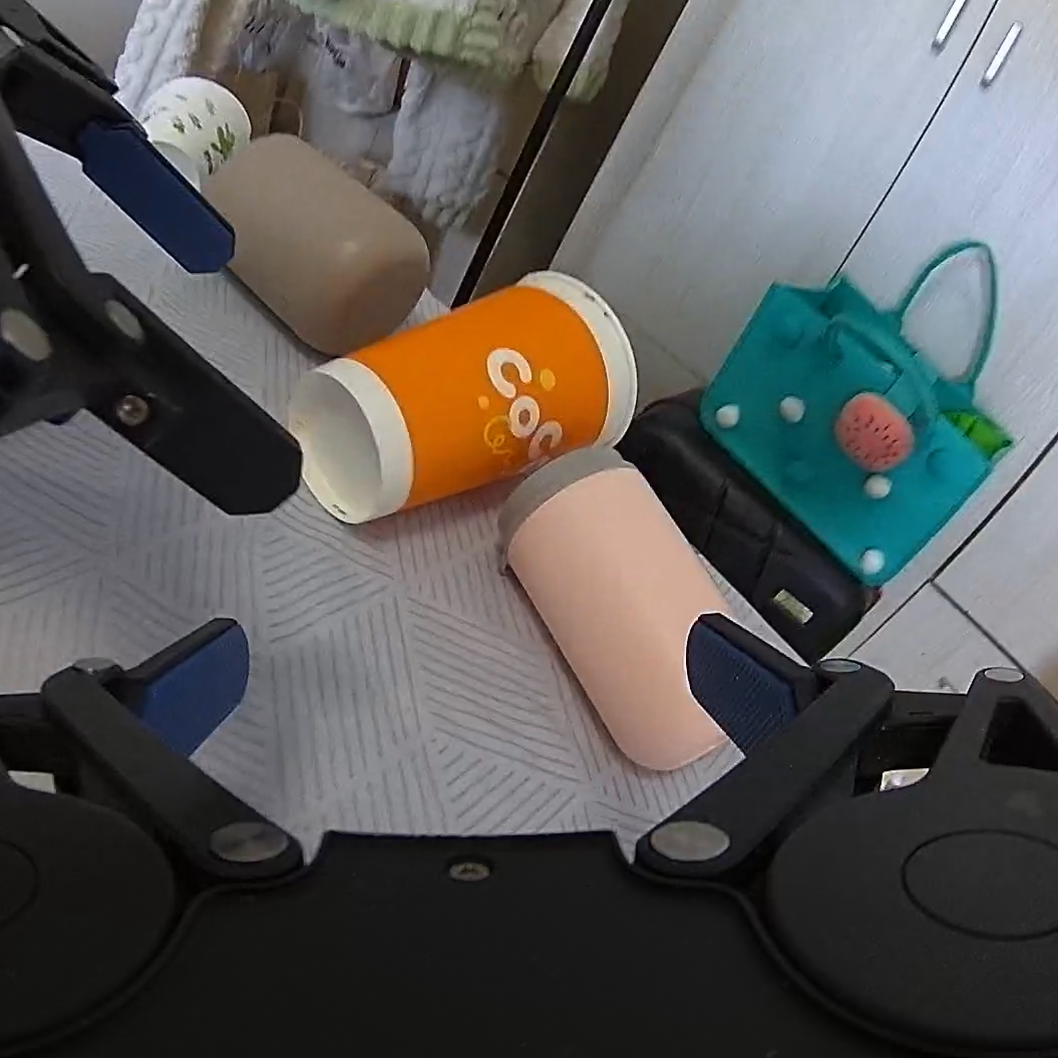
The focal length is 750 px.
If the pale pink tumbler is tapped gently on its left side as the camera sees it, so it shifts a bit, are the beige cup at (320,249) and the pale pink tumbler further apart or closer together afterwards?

further apart

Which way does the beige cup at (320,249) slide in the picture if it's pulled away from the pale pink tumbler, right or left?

left

